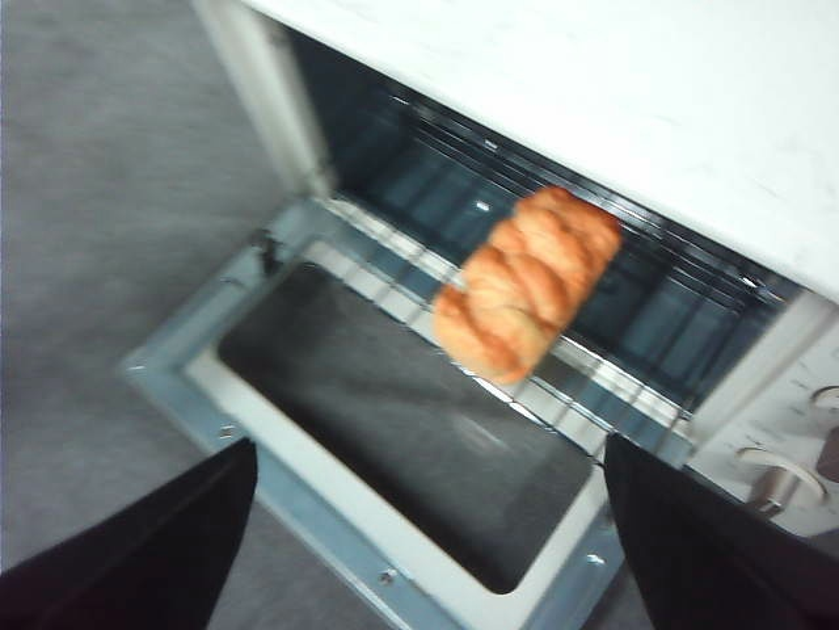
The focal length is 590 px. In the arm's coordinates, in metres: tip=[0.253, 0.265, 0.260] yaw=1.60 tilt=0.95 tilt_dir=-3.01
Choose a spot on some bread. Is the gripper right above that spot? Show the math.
Bread: at (543, 259)
Spot straight below the gripper: (484, 591)
Gap right in the picture: about 0.039 m
Gap up in the picture: about 0.127 m
Picture right, in the arm's axes = (cos(yaw), sin(yaw)) = (cos(1.60), sin(1.60)) = (-0.029, 1.000)
Picture up, in the arm's axes = (-sin(yaw), cos(yaw)) = (-1.000, -0.029)
Move = gap right * picture right + gap up * picture up = 0.039 * (-0.029, 1.000) + 0.127 * (-1.000, -0.029) = (-0.128, 0.035) m
Target = tip + move = (0.253, 0.265) + (-0.128, 0.035) = (0.125, 0.300) m
Distance to move = sqrt((-0.128)^2 + 0.035^2) = 0.133 m
Lined up (within 0.02 m)? 0.133 >= 0.02, so no
